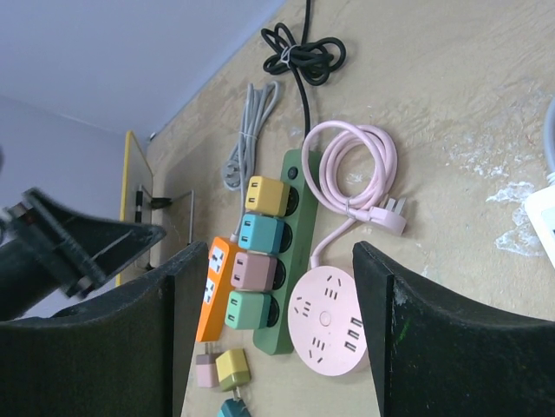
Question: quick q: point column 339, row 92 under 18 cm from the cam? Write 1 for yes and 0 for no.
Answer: 0

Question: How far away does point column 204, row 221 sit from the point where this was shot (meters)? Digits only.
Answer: 0.619

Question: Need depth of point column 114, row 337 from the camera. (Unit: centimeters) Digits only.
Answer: 6.7

